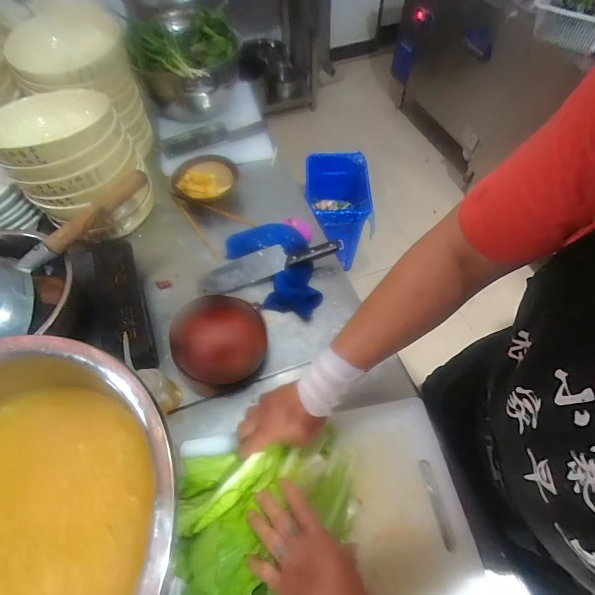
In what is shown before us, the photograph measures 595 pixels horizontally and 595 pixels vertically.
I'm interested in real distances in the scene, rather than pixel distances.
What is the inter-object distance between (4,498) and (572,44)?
1815mm

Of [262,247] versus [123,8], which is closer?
[262,247]

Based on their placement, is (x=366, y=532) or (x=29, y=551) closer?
(x=29, y=551)

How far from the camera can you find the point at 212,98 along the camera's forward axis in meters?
0.98

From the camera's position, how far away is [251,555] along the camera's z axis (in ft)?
1.39

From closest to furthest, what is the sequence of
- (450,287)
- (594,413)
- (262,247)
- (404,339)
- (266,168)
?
1. (594,413)
2. (450,287)
3. (404,339)
4. (262,247)
5. (266,168)

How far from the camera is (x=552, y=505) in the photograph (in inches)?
10.76

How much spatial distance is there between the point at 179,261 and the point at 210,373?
0.28 metres

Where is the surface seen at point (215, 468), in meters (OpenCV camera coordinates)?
(-0.119, 0.246, 0.493)

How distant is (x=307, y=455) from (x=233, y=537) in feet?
0.44

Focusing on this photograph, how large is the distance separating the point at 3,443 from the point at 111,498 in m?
0.17

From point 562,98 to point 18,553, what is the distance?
7.724ft

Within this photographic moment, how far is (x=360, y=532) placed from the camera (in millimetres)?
472

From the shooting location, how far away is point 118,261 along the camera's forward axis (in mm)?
678

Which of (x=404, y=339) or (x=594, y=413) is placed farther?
(x=404, y=339)

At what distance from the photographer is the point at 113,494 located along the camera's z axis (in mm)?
421

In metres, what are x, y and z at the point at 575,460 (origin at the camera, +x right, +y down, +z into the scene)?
(0.197, 0.115, 0.242)

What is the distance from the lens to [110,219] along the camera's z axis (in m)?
0.72

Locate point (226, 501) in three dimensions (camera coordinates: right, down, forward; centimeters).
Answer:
(-9.2, 26.5, 44.3)

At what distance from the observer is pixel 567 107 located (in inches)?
9.79

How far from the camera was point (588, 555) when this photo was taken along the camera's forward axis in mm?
252

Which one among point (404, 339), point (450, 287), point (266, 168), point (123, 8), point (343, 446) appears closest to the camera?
point (450, 287)

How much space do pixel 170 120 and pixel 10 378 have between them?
84.6 cm
